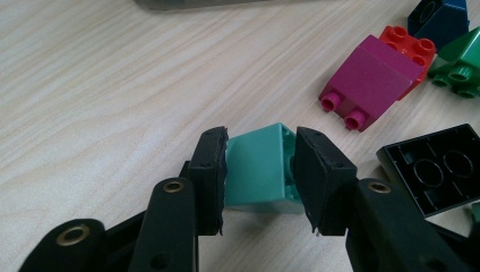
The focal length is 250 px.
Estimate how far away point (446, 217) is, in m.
0.120
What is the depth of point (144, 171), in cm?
12.1
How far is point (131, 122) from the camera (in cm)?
13.2
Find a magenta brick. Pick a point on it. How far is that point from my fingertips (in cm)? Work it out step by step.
Where the fingertips would meet: pixel (260, 152), depth ≈ 11.4 cm
Magenta brick: pixel (377, 74), depth ≈ 12.2 cm
Forward = object depth - fingertip depth = 12.2 - 11.4 = 0.8 cm
Right of the fingertips ≈ 5.9 cm
Down from the fingertips ≈ -3.8 cm
Straight-line distance = √(forward² + right² + down²) = √(0.8² + 5.9² + (-3.8)²) = 7.1 cm
